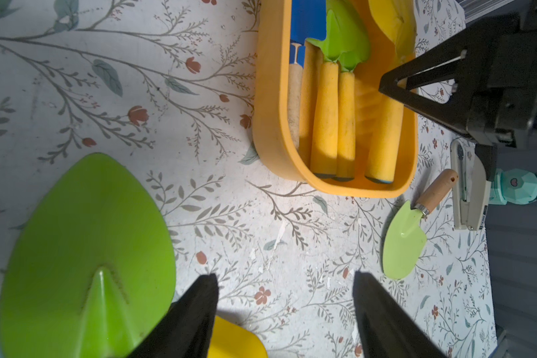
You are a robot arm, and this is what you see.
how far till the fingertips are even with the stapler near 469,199 In the pointing direction, the distance still to close between the jaws and the stapler near 469,199 is 25.7 cm.
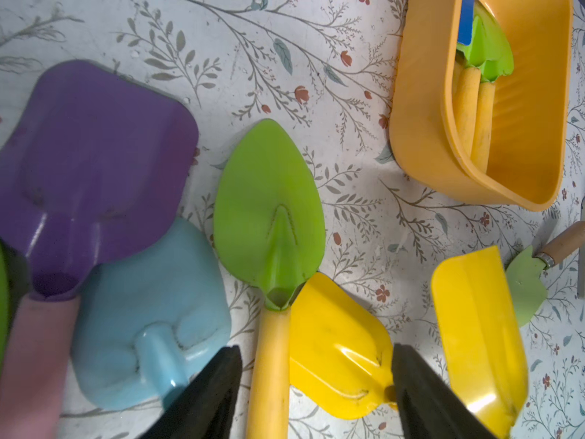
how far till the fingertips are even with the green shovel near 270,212 In the pointing direction, the distance still to close between the jaws and the green shovel near 270,212 is 6.6 cm.
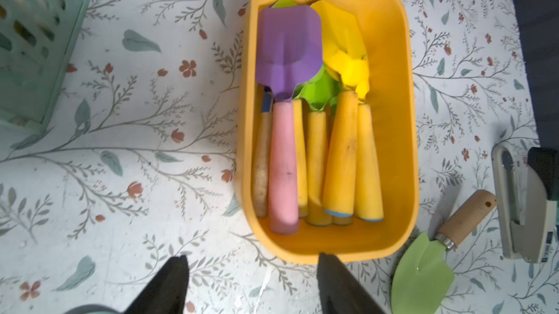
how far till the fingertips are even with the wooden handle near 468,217 In the pointing direction, the distance still to close between the jaws and the wooden handle near 468,217 is 14.2 cm.
